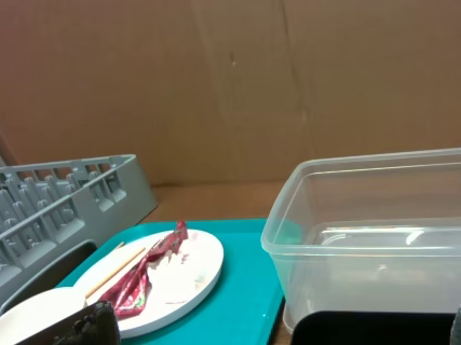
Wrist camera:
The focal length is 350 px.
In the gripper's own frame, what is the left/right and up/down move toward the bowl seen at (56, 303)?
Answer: Left: 19.0 cm, then down: 13.4 cm.
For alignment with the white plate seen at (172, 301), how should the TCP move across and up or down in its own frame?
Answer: Left: 12.4 cm, then down: 19.8 cm.
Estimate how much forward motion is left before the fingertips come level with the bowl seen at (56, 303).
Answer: 15.2 cm.
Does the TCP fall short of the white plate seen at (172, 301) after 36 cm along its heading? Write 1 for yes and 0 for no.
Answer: 0
